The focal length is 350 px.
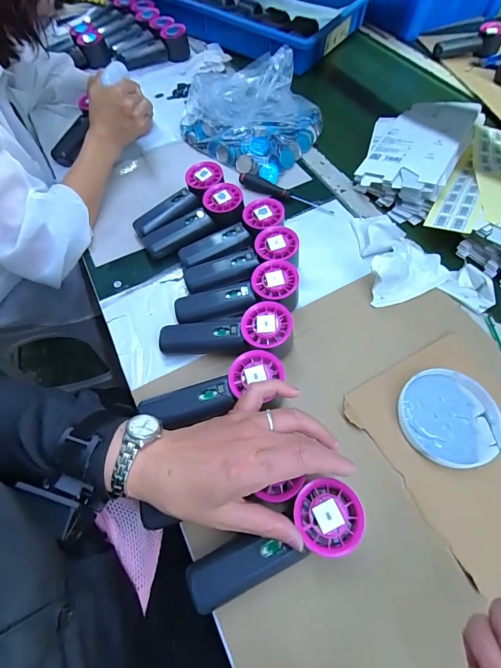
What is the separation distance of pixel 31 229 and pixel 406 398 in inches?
19.81

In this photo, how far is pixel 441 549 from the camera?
337mm

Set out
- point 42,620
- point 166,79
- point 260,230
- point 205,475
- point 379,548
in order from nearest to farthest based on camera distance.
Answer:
point 42,620
point 205,475
point 379,548
point 260,230
point 166,79

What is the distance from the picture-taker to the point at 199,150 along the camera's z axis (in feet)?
2.02

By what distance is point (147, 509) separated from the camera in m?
0.32

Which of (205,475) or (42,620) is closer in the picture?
(42,620)

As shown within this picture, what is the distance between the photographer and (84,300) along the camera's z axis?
31.53 inches

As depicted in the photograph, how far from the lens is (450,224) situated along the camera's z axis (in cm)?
48.3

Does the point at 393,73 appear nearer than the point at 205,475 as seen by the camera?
No

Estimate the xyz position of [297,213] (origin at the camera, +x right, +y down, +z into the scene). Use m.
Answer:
(0.073, -0.193, 0.545)

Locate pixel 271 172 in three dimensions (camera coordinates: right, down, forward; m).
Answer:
(0.034, -0.271, 0.567)

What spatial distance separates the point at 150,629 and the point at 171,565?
0.217ft

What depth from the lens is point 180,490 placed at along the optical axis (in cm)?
27.1

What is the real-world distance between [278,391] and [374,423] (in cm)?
13.3

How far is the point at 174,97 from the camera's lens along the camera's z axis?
71.7cm

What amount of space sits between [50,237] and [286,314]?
0.33m

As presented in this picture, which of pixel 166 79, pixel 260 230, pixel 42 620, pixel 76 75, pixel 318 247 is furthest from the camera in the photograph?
pixel 166 79

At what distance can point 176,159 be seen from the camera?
61.0cm

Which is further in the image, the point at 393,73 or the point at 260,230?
the point at 393,73

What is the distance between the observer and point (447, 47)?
77.4 centimetres

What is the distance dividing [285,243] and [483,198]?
0.32 meters

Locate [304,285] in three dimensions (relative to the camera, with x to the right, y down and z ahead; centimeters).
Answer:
(7.4, -6.8, 47.9)

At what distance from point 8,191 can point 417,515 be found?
0.59m
